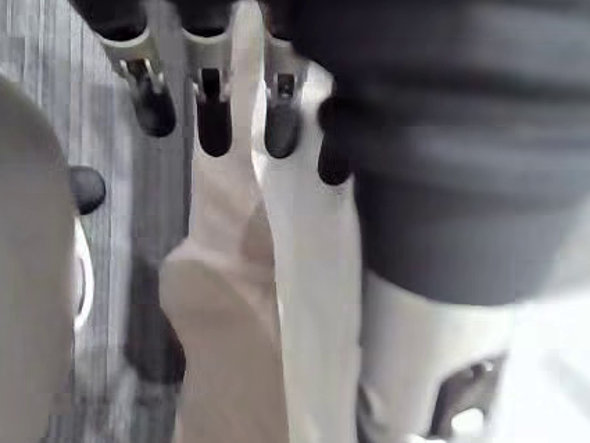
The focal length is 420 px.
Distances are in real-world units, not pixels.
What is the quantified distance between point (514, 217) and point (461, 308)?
17mm

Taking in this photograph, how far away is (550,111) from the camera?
58 mm

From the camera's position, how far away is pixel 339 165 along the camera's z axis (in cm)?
12.0

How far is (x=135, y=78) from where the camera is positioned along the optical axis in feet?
0.396

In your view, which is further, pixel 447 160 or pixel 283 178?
pixel 283 178

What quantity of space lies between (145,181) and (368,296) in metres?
0.589

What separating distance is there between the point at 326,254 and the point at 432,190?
0.065m

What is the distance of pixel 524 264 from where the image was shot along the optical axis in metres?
0.068

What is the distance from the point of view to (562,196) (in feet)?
0.203

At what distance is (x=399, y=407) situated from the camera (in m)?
0.086

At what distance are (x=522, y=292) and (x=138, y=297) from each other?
2.030 ft

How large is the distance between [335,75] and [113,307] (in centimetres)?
63.0

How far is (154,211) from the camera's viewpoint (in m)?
0.620

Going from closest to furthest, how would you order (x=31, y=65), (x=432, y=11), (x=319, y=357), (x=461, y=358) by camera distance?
(x=432, y=11), (x=461, y=358), (x=319, y=357), (x=31, y=65)

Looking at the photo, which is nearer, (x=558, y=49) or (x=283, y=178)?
(x=558, y=49)

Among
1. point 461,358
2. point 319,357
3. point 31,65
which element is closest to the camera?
point 461,358

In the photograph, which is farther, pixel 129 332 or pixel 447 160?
pixel 129 332

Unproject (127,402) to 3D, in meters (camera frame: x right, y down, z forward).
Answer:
(-0.252, 0.270, 0.627)

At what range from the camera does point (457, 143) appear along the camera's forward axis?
0.058 meters

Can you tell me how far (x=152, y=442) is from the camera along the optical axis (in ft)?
2.094

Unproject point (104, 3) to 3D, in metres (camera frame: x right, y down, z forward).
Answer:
(-0.039, -0.045, 0.083)

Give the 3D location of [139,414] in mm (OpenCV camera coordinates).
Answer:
(-234, 291, 632)
